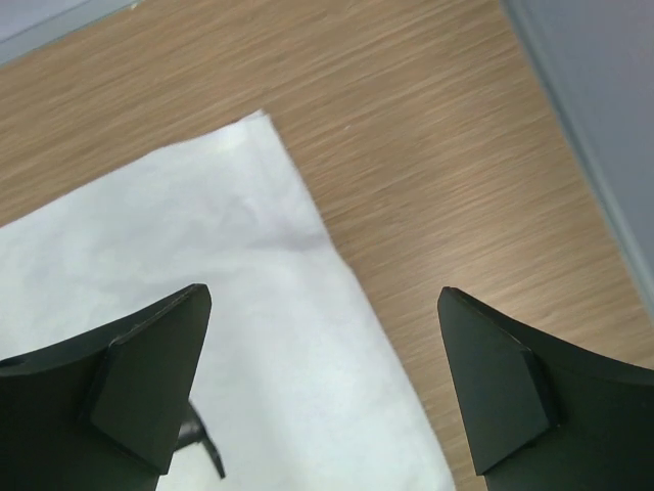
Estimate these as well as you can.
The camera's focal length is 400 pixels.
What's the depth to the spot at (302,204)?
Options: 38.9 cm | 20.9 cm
38.9 cm
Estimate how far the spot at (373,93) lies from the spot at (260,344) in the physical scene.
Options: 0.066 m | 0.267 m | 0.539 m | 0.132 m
0.267 m
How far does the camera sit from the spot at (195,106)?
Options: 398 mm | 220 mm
398 mm
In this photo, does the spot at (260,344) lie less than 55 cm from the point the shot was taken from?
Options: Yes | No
Yes
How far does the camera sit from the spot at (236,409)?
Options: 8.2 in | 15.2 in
15.2 in
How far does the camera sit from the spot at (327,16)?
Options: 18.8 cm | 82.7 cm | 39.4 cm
39.4 cm
